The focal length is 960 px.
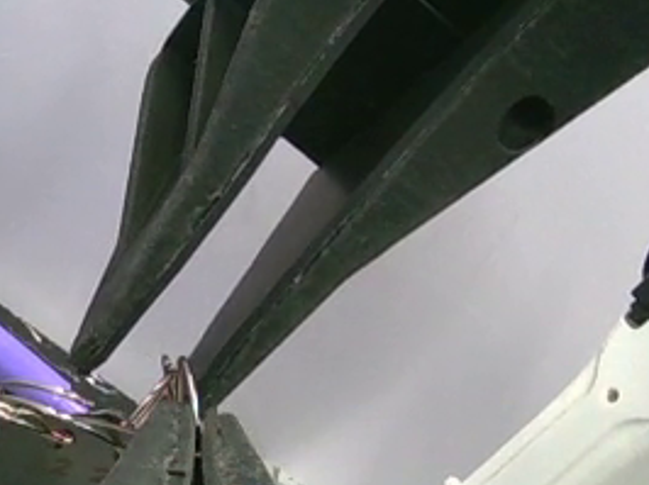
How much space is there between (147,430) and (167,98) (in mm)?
91

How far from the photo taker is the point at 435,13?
17.6 cm

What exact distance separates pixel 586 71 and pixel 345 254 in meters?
0.048

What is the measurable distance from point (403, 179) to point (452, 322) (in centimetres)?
61.7

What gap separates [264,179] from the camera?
2.386 ft

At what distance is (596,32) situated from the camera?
15.5cm

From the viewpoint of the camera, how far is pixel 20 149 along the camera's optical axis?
72.5cm

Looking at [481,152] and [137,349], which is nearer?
[481,152]

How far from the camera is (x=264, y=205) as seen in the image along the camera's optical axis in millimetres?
733

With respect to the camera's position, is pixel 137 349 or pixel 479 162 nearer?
pixel 479 162

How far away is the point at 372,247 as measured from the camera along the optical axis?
165 mm

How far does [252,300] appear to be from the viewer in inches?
6.66

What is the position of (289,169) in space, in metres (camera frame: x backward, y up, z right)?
(-0.724, 0.054, -0.028)

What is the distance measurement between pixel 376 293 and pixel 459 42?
1.952ft

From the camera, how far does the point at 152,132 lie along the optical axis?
193 mm

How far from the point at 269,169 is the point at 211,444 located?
609 mm

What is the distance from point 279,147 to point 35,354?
247 millimetres

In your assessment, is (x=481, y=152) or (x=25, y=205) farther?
(x=25, y=205)

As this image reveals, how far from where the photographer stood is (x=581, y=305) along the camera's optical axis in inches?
29.84

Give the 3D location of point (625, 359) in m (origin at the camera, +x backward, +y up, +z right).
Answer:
(-0.477, -0.057, 0.144)

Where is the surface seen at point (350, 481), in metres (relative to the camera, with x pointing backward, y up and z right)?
(-0.823, -0.207, 0.021)
